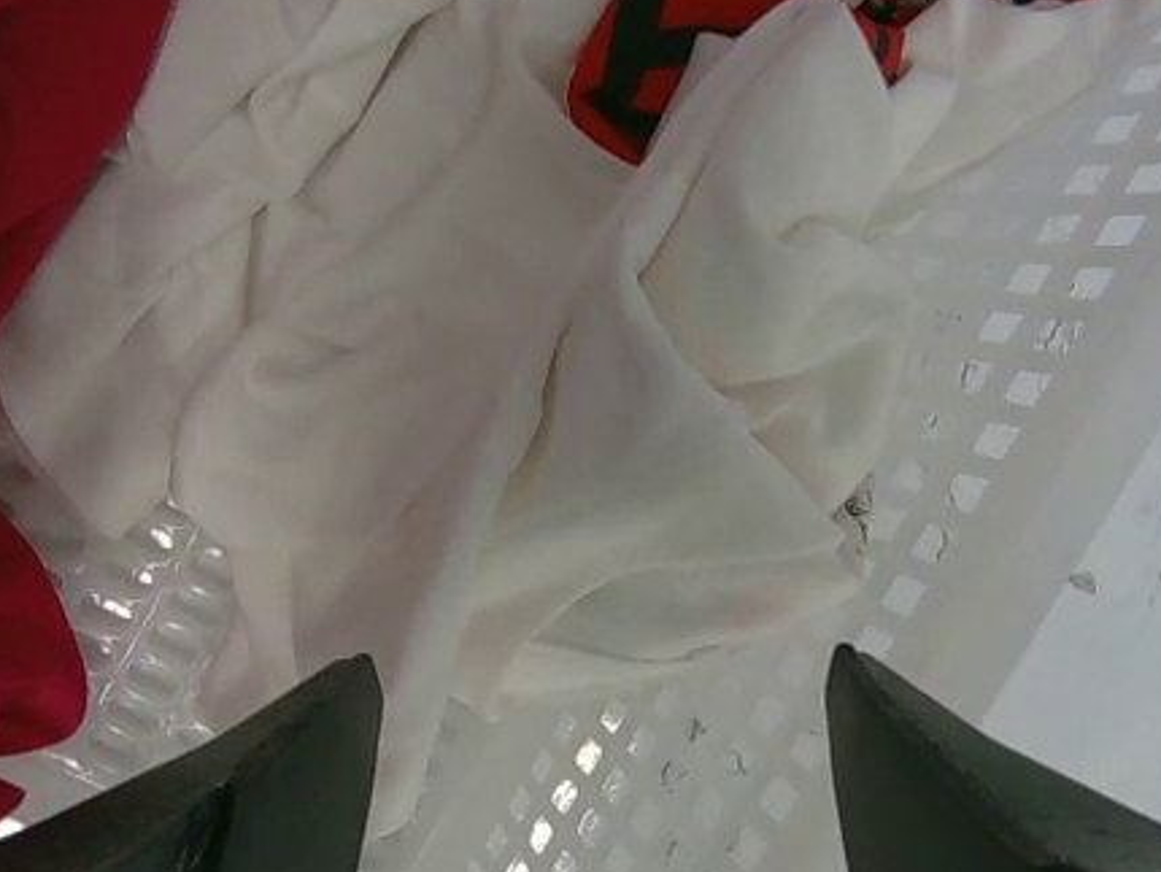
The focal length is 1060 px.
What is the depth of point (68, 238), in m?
0.192
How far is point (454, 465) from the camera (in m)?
0.172
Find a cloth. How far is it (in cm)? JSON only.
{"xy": [519, 406], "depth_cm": 16.4}
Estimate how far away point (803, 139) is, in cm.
15.1
